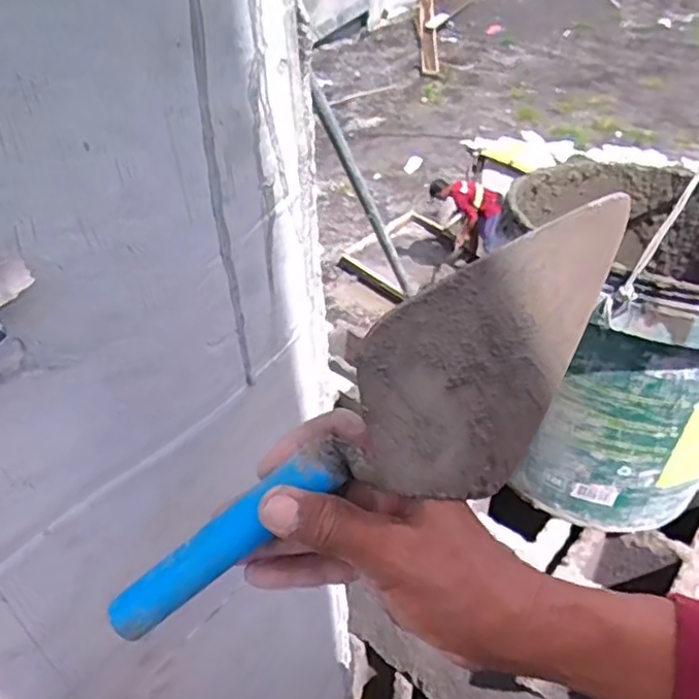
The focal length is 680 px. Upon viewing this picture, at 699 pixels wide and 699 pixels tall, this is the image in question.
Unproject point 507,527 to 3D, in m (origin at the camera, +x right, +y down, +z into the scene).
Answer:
(0.180, 0.202, 0.767)

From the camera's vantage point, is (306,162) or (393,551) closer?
(393,551)

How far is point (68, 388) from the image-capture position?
322 mm

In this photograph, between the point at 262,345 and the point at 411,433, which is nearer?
the point at 411,433

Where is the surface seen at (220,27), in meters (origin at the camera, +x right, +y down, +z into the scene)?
(-0.059, -0.147, 0.308)

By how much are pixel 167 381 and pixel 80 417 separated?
49mm

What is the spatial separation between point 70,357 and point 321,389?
243mm

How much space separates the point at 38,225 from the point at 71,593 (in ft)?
0.751

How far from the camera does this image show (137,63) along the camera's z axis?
0.907ft

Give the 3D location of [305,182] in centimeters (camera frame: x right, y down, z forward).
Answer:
(-2.6, -10.0, 40.7)

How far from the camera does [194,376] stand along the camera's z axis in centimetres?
38.4

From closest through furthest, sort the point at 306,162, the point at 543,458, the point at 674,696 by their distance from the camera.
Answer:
the point at 674,696 < the point at 306,162 < the point at 543,458

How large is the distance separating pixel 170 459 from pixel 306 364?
0.131 m

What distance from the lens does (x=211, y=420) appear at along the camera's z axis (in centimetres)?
41.4

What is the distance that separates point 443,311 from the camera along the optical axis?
0.971ft

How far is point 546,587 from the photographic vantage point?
0.303m

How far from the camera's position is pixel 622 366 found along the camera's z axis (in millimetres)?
636

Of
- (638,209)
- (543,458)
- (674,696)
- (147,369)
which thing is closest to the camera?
(674,696)

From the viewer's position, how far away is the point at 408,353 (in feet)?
0.957

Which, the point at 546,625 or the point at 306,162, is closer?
the point at 546,625

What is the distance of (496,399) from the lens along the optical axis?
0.318 m

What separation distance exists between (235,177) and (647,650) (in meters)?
0.293

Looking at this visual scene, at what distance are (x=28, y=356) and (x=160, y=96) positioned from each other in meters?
0.128
